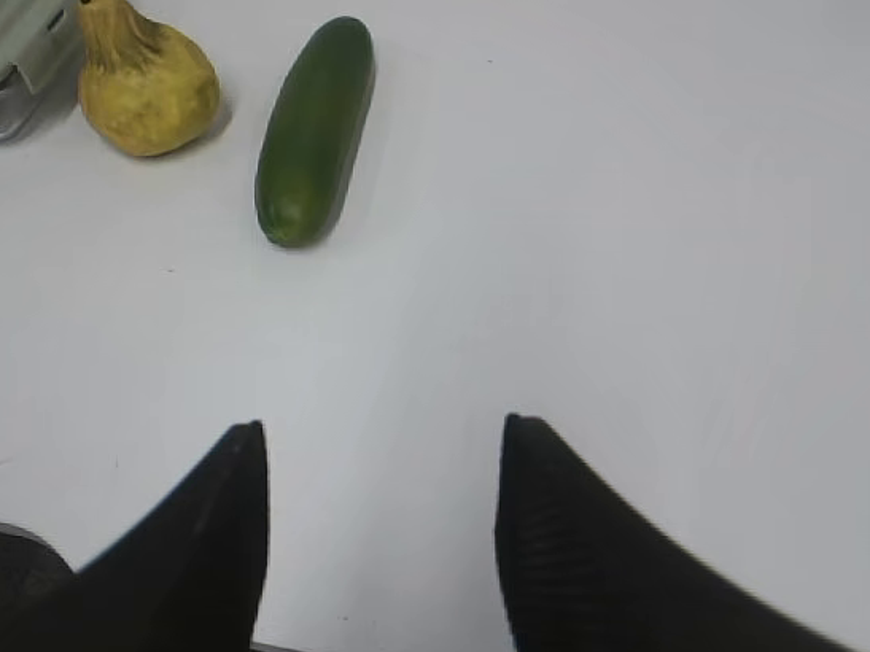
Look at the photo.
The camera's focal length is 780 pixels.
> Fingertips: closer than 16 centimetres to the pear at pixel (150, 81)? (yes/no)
no
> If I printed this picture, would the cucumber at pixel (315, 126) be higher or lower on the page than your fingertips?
higher
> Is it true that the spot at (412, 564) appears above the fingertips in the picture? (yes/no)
no
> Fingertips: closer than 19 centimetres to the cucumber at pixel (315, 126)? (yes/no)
no
